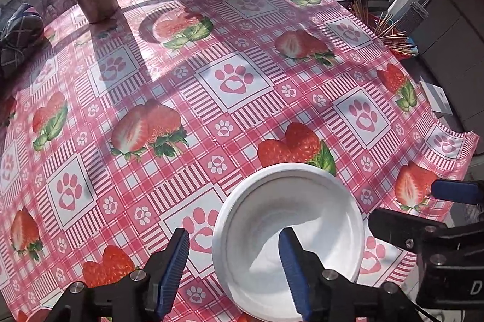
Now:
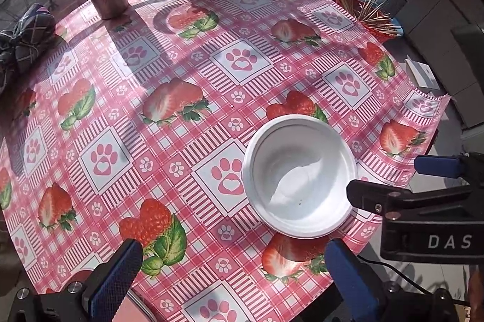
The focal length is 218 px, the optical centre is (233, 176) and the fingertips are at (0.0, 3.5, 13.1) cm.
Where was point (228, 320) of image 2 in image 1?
out of view
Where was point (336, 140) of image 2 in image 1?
[341, 195]
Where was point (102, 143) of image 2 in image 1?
[68, 172]
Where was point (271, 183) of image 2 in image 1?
[254, 245]
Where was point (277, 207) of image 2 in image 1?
[258, 274]
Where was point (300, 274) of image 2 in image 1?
out of view
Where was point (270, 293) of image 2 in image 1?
out of view
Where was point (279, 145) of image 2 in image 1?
[267, 200]
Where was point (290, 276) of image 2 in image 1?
out of view
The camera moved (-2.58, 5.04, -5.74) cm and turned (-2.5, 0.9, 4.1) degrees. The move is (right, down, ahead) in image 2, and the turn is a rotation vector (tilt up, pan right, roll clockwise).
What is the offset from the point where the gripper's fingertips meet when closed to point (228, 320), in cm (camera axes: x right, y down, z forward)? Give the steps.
In image 1: out of view, so can't triangulate
Depth by eye ≈ 23.5 cm
Right of the camera ≈ -0.6 cm
Down from the camera ≈ 18.5 cm
From the fingertips = (right, down, depth) - fingertips = (-0.6, 18.5, 23.5) - (0.0, 3.5, 13.1) = (-0.6, 15.0, 10.4) cm
Between the fingers? no
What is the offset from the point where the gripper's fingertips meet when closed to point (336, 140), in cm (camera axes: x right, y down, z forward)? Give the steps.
In image 1: (341, 195)
Lens distortion: too large to triangulate
Depth by eye ≈ 26.3 cm
Right of the camera ≈ 13.6 cm
Down from the camera ≈ -4.8 cm
From the fingertips = (right, down, depth) - fingertips = (13.6, -4.8, 26.3) - (0.0, 3.5, 13.1) = (13.6, -8.3, 13.2) cm
Between the fingers? no
